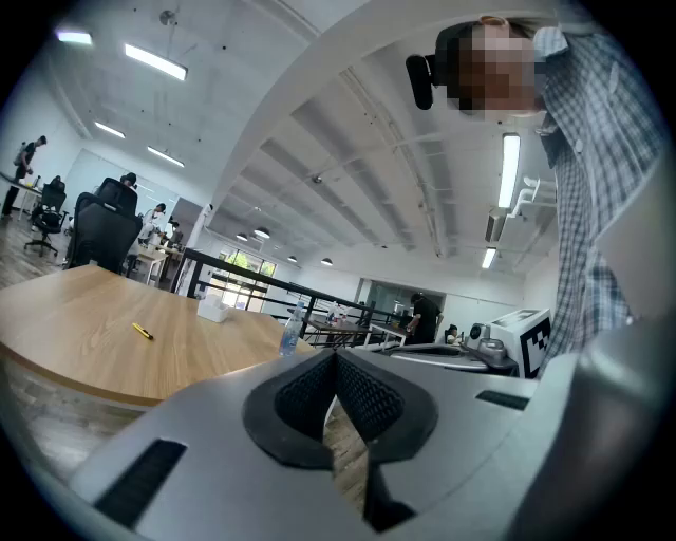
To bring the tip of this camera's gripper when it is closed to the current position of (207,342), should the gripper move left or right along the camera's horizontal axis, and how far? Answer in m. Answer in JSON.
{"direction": "left", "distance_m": 0.446}

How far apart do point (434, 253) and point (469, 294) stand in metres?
1.86

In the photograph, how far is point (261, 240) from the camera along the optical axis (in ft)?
21.95

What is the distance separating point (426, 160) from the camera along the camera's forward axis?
2.10 m

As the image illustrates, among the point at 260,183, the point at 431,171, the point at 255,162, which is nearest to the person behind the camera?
the point at 431,171

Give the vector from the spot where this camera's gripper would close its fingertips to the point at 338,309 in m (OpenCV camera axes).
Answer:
(0.016, 0.360, 1.596)

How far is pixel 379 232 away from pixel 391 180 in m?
2.73

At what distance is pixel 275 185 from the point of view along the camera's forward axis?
14.648 ft

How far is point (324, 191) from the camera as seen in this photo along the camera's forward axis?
4173 millimetres

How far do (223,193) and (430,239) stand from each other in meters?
5.63

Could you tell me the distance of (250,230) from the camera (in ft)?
22.10

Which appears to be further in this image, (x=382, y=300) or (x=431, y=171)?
(x=382, y=300)

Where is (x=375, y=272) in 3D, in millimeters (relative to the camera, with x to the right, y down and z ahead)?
(1547, 37, 6198)

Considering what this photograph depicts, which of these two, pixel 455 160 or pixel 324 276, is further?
pixel 324 276

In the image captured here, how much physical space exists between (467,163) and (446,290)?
3985 mm

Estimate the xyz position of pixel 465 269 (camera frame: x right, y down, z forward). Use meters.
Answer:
(4.279, -0.040, 4.462)

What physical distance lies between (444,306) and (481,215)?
3.06 metres

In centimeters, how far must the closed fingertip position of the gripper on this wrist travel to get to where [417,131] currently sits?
280.2

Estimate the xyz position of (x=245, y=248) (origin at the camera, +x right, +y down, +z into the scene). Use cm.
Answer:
(-393.7, -97.1, 635.7)

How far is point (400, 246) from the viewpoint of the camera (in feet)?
19.57

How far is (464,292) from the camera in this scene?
4294mm

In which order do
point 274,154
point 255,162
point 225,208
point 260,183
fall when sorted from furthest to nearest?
point 225,208 > point 260,183 > point 255,162 > point 274,154

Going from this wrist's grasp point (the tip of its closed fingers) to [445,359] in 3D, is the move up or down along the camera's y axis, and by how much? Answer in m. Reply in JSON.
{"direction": "down", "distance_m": 0.040}

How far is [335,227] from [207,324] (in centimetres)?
610.3

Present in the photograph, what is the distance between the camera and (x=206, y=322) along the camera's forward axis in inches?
22.27

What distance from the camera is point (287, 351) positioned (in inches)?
23.31

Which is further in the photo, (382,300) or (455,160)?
(382,300)
